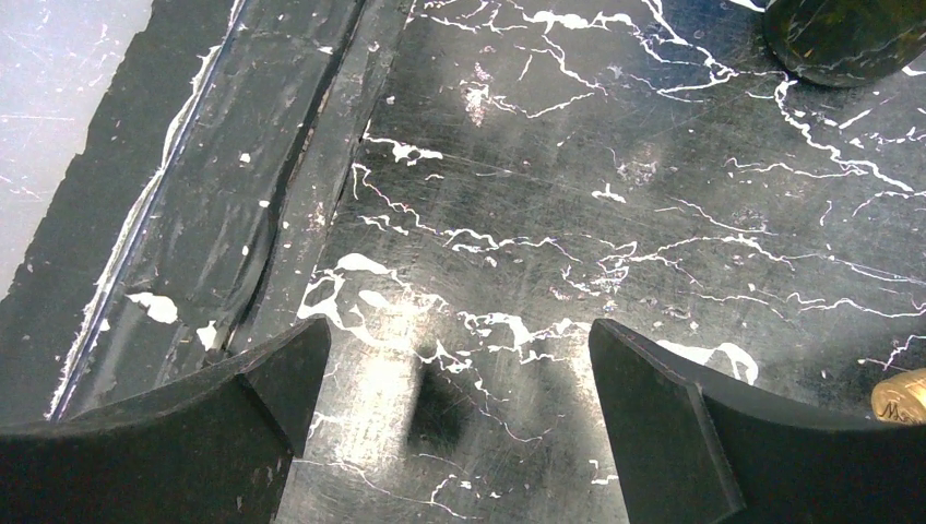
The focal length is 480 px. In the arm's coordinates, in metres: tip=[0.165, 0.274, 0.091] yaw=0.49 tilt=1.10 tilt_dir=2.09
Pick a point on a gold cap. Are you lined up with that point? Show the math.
Gold cap: at (898, 395)
Spot straight below the gripper: (468, 344)
Offset right in the image ≈ 0.154 m
Offset up in the image ≈ -0.023 m
Image right, in the arm's axes = (cos(yaw), sin(yaw)) = (cos(0.49), sin(0.49)) = (0.882, 0.471)
Image up, in the arm's axes = (-sin(yaw), cos(yaw)) = (-0.471, 0.882)
Move = offset right · image right + offset up · image up = 0.154 · (0.882, 0.471) + (-0.023) · (-0.471, 0.882) = (0.147, 0.052) m
Target = tip + move = (0.165, 0.274) + (0.147, 0.052) = (0.312, 0.326) m
Distance to move = √(0.147² + 0.052²) = 0.156 m
Lined up (within 0.02 m)? 0.156 ≥ 0.02, so no
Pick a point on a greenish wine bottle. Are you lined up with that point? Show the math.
Greenish wine bottle: at (843, 43)
Spot straight below the gripper: (468, 344)
Offset right in the image ≈ 0.174 m
Offset up in the image ≈ 0.131 m
Image right, in the arm's axes = (cos(yaw), sin(yaw)) = (cos(0.49), sin(0.49)) = (0.882, 0.471)
Image up, in the arm's axes = (-sin(yaw), cos(yaw)) = (-0.471, 0.882)
Move = offset right · image right + offset up · image up = 0.174 · (0.882, 0.471) + 0.131 · (-0.471, 0.882) = (0.092, 0.197) m
Target = tip + move = (0.165, 0.274) + (0.092, 0.197) = (0.257, 0.471) m
Distance to move = √(0.092² + 0.197²) = 0.217 m
Lined up (within 0.02 m)? 0.217 ≥ 0.02, so no
